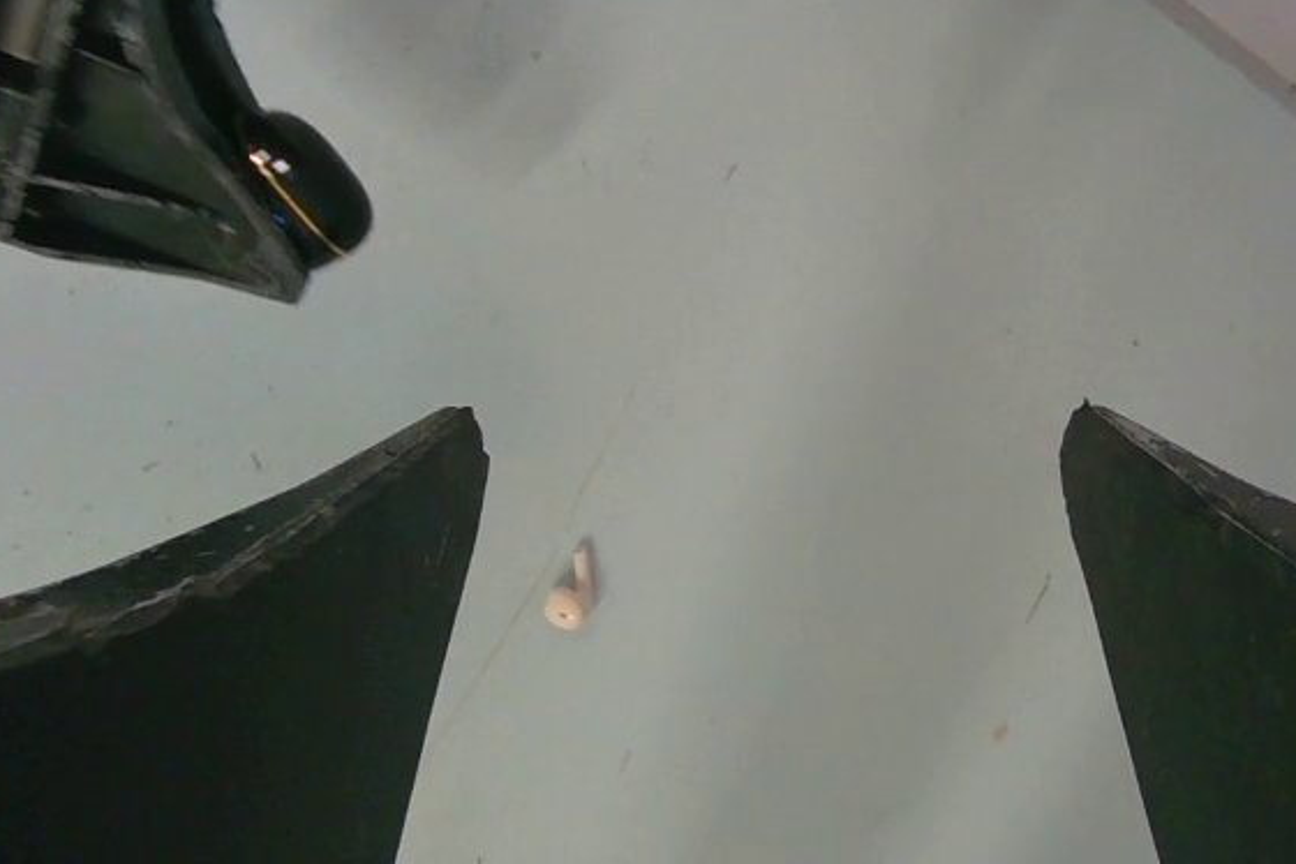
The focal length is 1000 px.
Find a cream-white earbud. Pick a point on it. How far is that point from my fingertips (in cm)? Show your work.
Where the fingertips would meet: pixel (772, 428), depth ≈ 14.9 cm
Cream-white earbud: pixel (567, 608), depth ≈ 39.4 cm
Ahead = object depth - fingertip depth = 39.4 - 14.9 = 24.5 cm
Right of the fingertips ≈ -8.2 cm
Down from the fingertips ≈ 10.0 cm
Straight-line distance = √(ahead² + right² + down²) = √(24.5² + (-8.2)² + 10.0²) = 27.7 cm
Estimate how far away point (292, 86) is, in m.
0.429
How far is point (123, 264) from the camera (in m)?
0.289
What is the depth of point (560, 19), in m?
0.466
